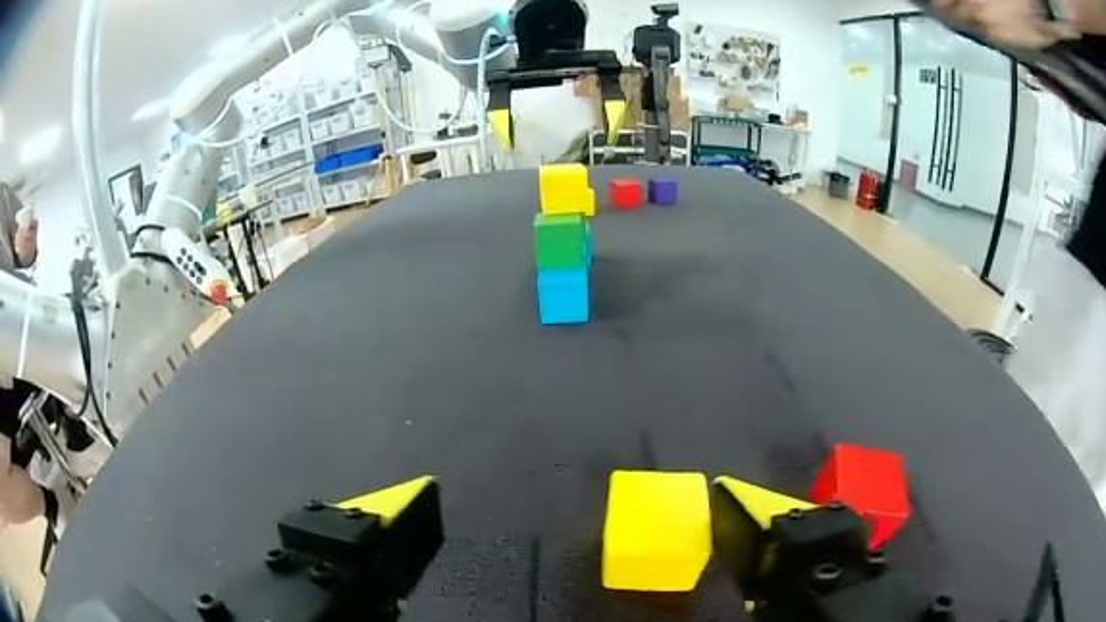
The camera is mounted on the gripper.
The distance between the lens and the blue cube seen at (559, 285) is 244 mm.
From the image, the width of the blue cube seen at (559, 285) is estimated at 31 mm.
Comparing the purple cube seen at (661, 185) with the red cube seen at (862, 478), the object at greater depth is the purple cube.
